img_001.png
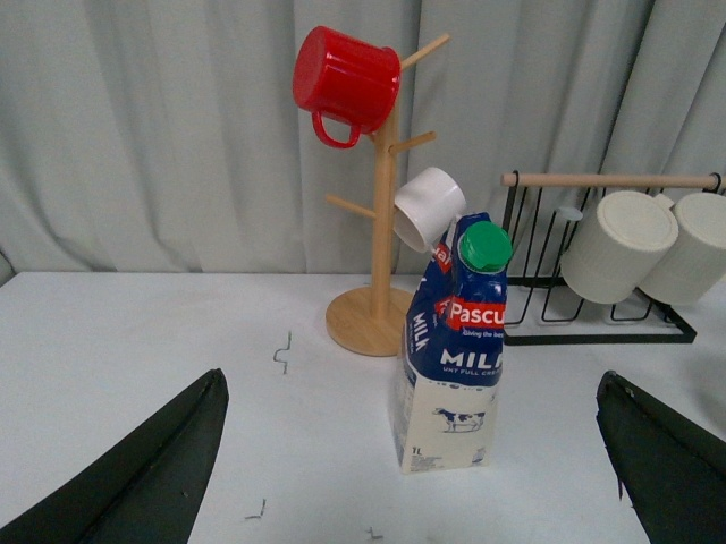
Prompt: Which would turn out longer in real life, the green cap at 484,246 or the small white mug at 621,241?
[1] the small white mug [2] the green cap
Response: 1

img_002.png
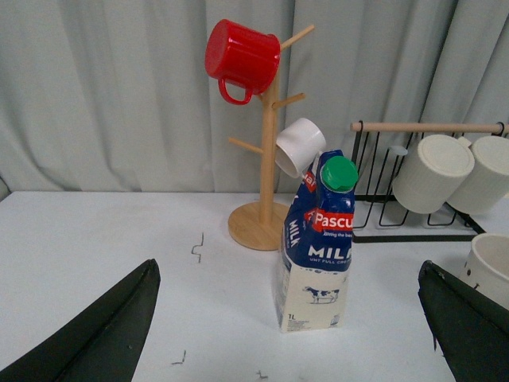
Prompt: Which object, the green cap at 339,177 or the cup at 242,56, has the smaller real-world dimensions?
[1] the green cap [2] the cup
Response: 1

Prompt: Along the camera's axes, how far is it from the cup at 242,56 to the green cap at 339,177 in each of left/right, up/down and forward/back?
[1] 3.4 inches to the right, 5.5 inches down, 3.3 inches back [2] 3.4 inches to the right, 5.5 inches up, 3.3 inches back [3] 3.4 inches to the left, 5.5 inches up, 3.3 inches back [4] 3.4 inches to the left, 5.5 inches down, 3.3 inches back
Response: 1

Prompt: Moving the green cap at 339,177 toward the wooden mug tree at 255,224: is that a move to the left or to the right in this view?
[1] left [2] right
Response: 1

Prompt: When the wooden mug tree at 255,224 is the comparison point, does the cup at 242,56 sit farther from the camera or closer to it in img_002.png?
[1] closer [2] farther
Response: 1

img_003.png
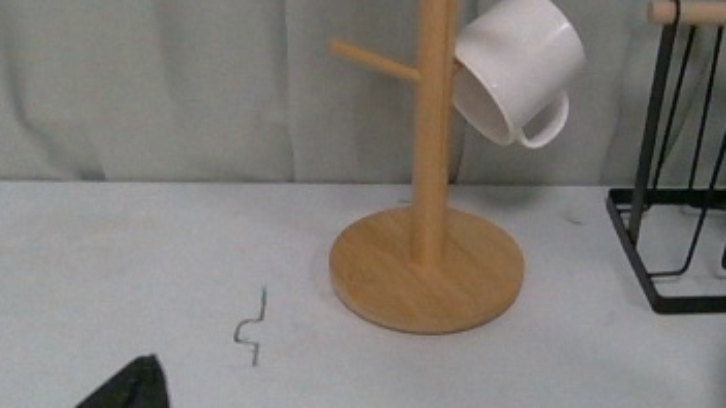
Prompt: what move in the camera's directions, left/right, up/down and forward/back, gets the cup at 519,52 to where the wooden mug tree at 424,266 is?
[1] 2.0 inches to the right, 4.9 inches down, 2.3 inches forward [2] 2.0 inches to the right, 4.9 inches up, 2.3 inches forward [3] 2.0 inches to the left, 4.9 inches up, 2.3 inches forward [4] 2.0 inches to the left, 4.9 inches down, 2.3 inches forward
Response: 4

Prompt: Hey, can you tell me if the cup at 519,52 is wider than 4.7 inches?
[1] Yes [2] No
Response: 2

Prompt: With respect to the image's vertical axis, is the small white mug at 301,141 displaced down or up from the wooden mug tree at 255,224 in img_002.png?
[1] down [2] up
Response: 2

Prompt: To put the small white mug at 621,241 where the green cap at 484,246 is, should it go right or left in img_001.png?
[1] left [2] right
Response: 1

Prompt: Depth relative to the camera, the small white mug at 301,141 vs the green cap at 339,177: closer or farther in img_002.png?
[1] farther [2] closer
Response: 1

